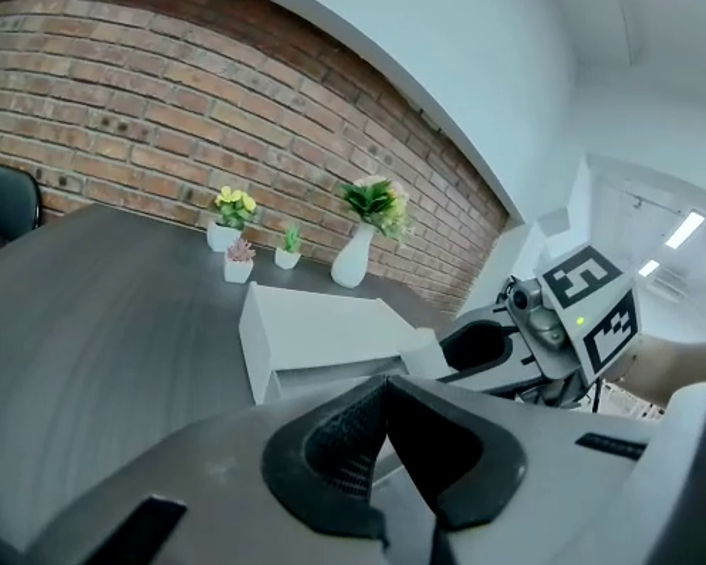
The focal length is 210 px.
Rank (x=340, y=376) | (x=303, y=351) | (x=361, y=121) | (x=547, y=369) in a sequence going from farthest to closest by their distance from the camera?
(x=361, y=121)
(x=340, y=376)
(x=303, y=351)
(x=547, y=369)

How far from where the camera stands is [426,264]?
1.022m

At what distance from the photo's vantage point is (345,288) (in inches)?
24.78

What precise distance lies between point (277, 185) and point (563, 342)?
2.236ft

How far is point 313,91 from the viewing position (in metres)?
0.483

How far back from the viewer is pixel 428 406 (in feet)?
0.233

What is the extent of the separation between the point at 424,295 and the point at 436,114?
861 mm

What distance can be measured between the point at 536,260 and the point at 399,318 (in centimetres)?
160.1

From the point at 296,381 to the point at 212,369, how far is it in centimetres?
9.7

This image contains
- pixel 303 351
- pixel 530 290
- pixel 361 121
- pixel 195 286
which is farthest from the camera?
pixel 361 121

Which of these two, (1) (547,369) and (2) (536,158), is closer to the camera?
(1) (547,369)

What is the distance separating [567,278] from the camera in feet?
0.401

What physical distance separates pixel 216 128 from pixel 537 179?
1.648 meters

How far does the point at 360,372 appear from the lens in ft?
0.937

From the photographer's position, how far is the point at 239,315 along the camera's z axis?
0.326 meters

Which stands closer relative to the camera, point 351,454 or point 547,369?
point 351,454

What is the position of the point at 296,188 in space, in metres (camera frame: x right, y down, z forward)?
(-0.174, -0.280, 0.607)

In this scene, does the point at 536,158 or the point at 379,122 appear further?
the point at 536,158

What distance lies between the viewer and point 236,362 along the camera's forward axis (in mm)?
245

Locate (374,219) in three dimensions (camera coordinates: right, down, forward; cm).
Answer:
(5.7, -17.3, 57.0)

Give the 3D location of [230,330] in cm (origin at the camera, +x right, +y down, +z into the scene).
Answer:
(-17.5, 6.8, 28.9)

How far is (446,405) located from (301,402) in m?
0.053

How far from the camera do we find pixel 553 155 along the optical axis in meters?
0.938
